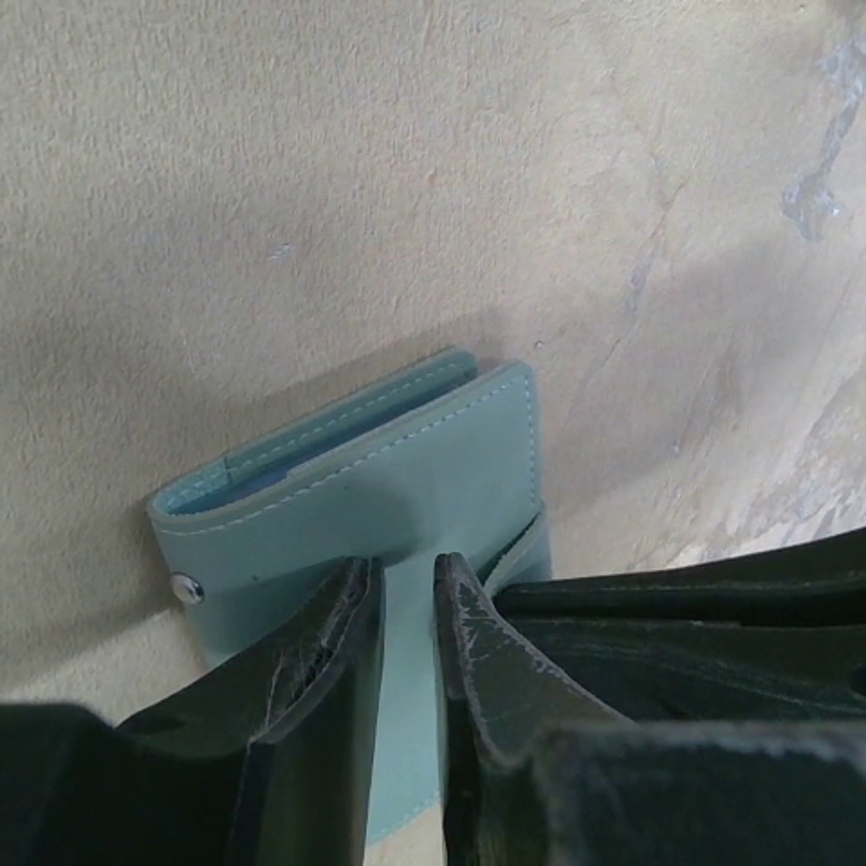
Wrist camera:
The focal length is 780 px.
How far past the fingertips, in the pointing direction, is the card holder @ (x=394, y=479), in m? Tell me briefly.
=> The along-axis distance from the fingertips to the card holder @ (x=394, y=479) works out to 0.013 m.
